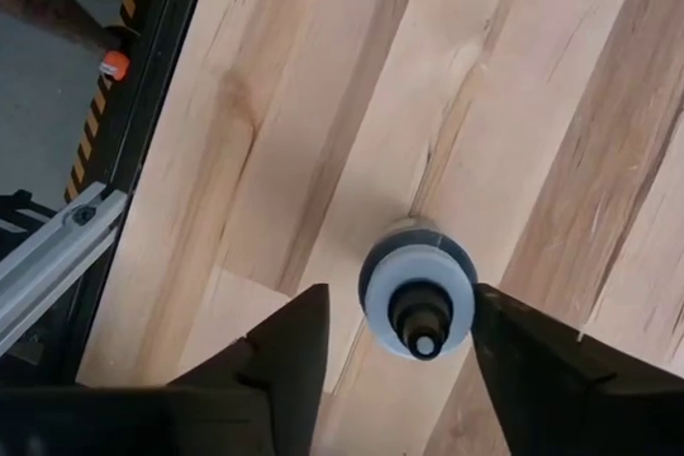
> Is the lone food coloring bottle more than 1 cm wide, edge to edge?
yes
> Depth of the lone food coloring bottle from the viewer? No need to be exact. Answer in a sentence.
Its depth is about 10 cm.
